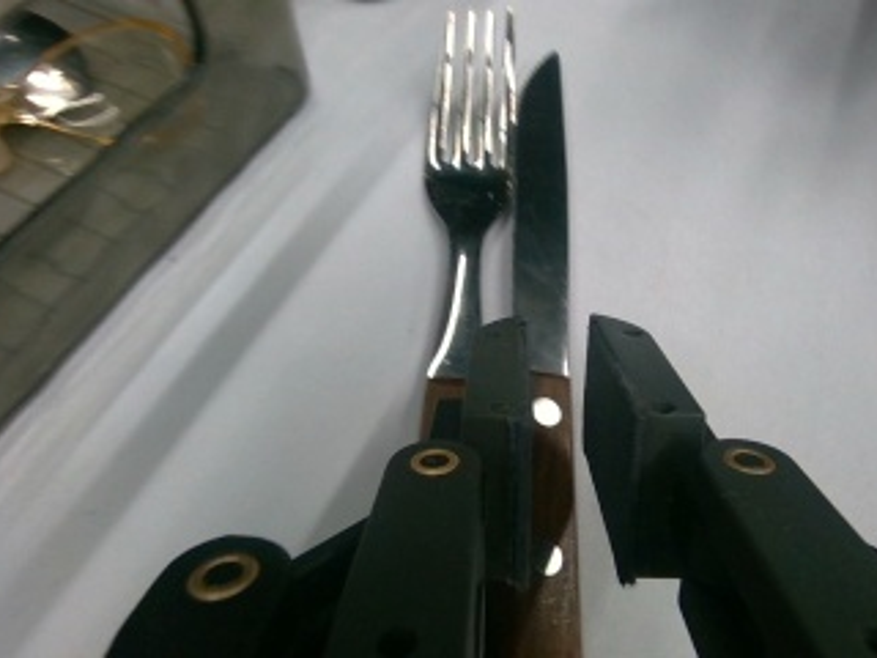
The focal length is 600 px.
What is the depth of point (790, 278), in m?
0.153
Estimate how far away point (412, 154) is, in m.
0.161
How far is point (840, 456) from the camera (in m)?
0.131
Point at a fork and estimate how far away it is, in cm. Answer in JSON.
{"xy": [475, 102], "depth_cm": 17.2}
